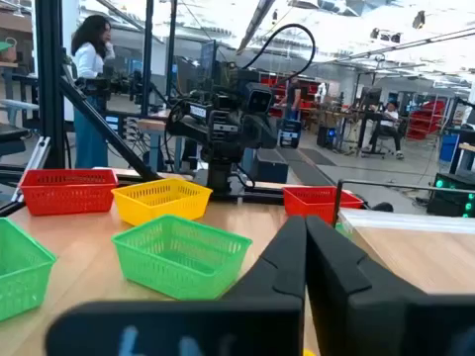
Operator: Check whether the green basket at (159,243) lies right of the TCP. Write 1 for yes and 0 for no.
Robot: 0
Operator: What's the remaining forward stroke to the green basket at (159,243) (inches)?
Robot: Along the tool axis, the green basket at (159,243) sits beyond the tool tip by 12.8 in.
